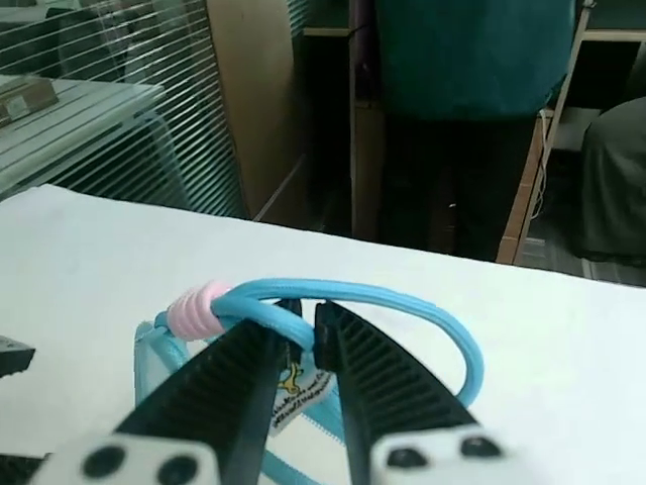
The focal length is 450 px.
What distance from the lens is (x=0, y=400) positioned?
41.6cm

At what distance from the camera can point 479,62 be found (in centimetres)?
85.5

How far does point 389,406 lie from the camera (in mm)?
91

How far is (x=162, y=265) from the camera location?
56.5 cm

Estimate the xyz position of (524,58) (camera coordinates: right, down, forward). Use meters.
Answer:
(0.355, -0.340, 0.843)

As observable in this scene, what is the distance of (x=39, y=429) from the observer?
39.2 centimetres

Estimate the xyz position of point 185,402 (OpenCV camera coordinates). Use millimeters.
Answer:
(-30, 32, 93)

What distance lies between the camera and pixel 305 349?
12.7 centimetres

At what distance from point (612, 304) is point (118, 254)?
0.58 meters

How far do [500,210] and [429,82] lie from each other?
15.07 inches

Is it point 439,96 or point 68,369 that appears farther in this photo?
point 439,96

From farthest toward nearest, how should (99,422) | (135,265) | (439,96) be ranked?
(439,96) > (135,265) > (99,422)

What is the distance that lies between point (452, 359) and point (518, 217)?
1.10 meters

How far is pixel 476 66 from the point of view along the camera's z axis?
86.1cm

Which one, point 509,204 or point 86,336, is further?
point 509,204

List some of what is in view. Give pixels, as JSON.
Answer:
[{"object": "cord", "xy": [404, 300]}, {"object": "bead", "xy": [198, 306]}]

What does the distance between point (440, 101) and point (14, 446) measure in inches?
34.10

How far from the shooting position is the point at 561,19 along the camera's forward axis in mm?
820
